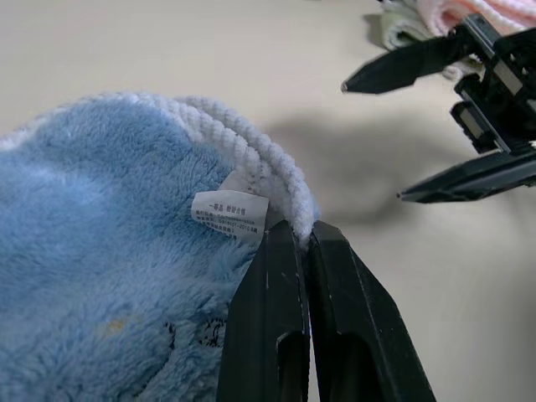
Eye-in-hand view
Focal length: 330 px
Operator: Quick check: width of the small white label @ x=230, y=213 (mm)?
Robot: It's about 15 mm across.
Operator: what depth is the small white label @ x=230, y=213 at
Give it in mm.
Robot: Looks like 109 mm.
